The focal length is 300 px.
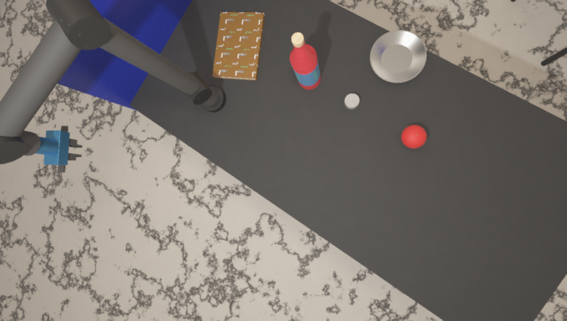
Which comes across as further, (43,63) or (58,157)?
(58,157)

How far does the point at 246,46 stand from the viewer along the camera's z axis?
1063 millimetres

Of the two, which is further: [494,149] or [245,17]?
[245,17]

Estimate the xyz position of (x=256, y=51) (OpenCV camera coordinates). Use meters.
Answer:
(-0.095, -0.383, 1.055)

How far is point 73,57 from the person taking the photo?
1.809ft

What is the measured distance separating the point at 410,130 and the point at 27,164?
250.0cm

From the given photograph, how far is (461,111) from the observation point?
0.938 metres

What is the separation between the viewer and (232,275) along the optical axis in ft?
5.902

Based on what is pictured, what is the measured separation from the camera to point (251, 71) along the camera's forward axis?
1.054 meters

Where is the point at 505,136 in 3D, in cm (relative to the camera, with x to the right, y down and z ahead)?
(67.2, -7.4, 91.0)

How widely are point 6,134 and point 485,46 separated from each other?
2.001 m

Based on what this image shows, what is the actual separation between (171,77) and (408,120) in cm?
72.2

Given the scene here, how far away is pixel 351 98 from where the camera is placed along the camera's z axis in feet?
3.207

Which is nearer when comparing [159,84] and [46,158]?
[46,158]

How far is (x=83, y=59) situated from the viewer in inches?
35.28

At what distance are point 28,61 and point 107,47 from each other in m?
0.129

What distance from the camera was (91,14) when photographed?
505 millimetres
